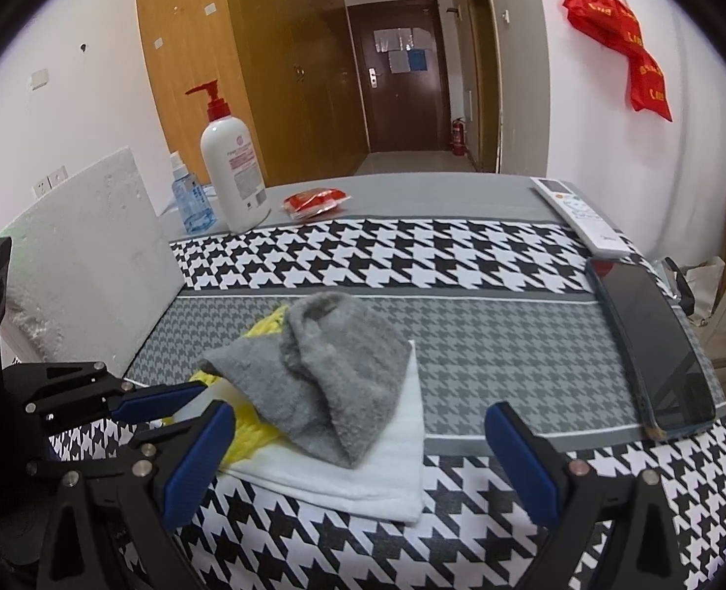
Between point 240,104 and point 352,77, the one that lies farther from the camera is point 352,77.
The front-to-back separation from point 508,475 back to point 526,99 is 95.2 centimetres.
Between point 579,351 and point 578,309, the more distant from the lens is point 578,309.
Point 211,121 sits 27.5 centimetres from the camera.
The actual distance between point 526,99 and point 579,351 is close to 144.5 centimetres.
